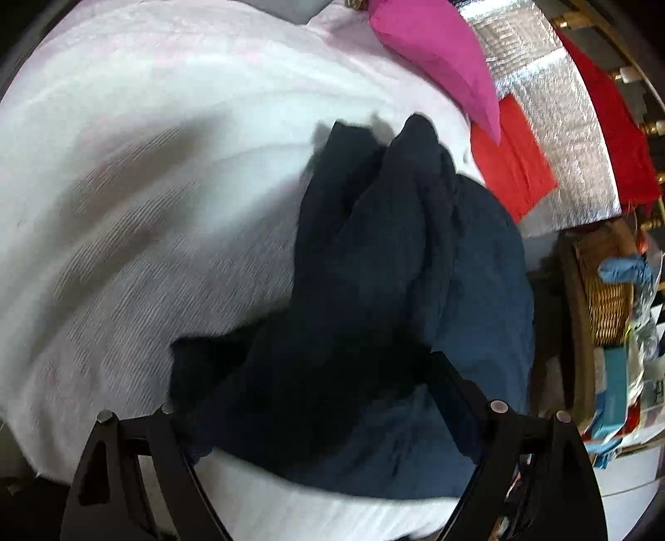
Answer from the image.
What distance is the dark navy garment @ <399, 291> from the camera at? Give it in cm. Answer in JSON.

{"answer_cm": 12.1}

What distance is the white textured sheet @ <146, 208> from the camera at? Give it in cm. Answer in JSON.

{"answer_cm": 9.9}

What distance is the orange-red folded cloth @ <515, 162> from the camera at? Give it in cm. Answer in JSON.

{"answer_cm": 61.5}

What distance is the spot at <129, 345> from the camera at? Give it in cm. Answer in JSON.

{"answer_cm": 8.7}

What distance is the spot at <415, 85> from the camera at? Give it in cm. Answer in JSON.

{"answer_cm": 35.0}

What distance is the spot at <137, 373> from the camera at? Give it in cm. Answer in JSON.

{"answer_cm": 8.7}

